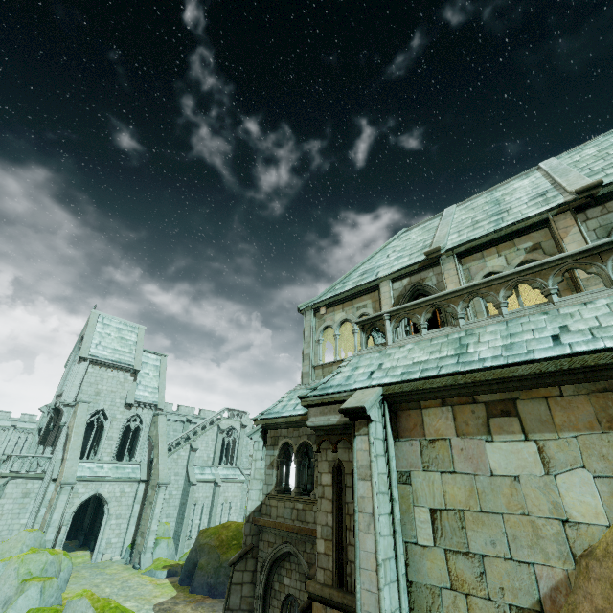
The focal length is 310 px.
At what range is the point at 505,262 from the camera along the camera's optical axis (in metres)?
10.1

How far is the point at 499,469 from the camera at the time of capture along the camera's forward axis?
556 cm

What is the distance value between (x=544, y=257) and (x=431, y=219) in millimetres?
9014

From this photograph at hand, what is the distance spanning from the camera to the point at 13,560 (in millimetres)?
16328

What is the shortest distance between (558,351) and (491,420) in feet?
5.69

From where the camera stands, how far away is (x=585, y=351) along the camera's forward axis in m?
5.32

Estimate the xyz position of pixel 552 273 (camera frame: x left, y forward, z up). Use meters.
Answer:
(-5.58, 6.96, 0.75)

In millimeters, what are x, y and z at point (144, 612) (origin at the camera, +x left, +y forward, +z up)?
(8732, 16484, -16459)

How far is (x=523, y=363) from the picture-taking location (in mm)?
5605

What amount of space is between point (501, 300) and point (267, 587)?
1196cm

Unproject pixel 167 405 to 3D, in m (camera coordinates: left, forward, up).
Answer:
(17.96, 39.50, -12.78)

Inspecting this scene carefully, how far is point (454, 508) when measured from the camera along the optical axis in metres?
5.80

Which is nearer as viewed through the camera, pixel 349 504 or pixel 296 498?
pixel 349 504

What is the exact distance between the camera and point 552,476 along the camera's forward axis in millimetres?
5066

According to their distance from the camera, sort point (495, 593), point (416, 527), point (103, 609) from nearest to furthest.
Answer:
point (495, 593), point (416, 527), point (103, 609)

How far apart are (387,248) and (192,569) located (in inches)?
976

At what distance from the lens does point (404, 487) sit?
6531 millimetres

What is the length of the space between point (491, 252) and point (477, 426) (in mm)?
6809

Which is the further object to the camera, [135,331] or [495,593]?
[135,331]

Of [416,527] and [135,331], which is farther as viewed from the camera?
[135,331]

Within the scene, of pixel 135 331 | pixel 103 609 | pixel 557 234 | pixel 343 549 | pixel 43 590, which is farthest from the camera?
pixel 135 331

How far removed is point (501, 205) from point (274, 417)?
12.9 m

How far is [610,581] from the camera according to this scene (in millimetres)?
3115
